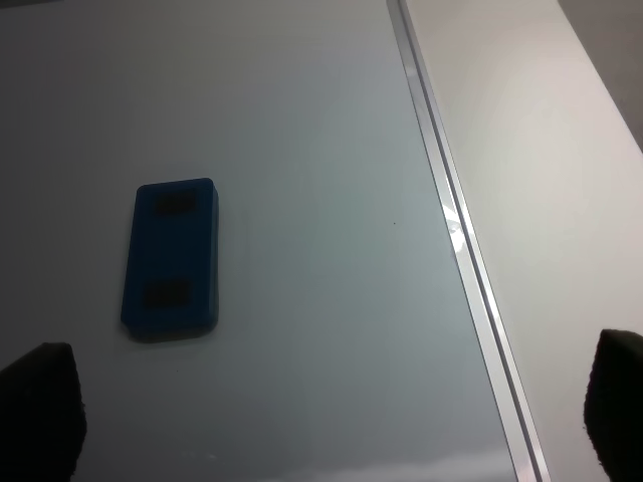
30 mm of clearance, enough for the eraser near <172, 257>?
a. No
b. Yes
a

